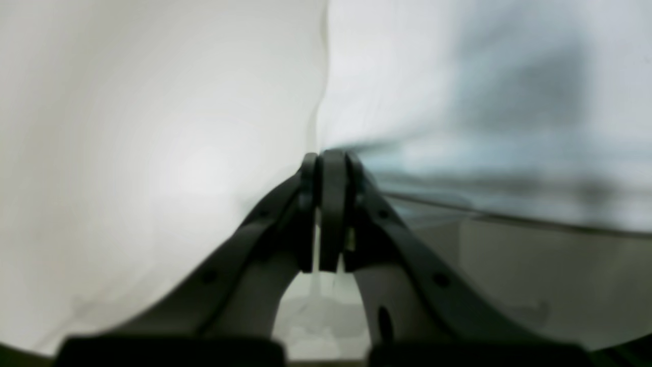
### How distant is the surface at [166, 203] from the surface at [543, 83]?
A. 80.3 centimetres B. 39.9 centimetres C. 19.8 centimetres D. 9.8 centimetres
C

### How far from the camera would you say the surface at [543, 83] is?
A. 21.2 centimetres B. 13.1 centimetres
B

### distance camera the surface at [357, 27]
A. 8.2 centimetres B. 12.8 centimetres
B

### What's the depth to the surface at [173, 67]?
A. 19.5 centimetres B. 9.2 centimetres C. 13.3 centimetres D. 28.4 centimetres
C

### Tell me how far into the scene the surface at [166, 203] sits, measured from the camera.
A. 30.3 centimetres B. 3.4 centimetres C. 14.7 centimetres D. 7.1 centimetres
C

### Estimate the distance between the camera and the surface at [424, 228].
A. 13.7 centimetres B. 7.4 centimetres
A

